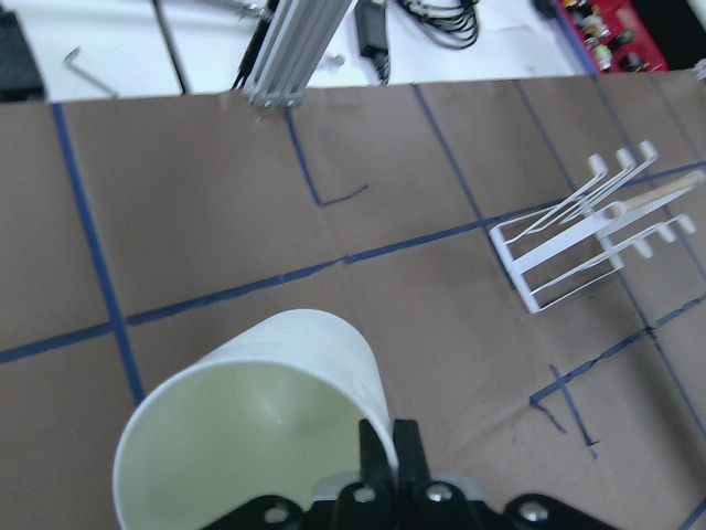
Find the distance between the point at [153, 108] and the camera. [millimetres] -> 562 millimetres
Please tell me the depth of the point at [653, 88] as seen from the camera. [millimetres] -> 1153 millimetres
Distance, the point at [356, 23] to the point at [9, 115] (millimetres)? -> 582 millimetres
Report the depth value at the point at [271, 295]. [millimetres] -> 541 millimetres
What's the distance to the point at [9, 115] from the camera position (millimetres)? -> 490 millimetres
